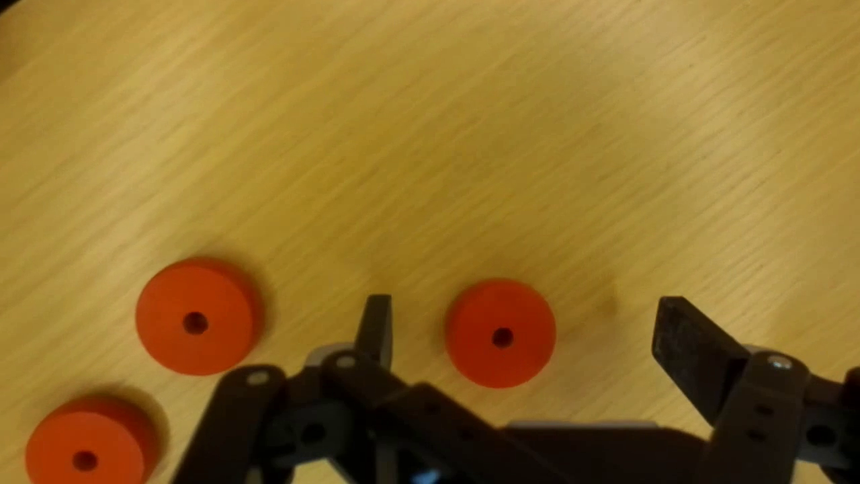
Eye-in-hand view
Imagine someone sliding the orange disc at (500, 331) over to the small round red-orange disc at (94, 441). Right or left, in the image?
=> Left
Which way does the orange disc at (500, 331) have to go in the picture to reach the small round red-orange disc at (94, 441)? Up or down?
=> Down
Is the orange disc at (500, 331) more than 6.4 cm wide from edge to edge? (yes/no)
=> No
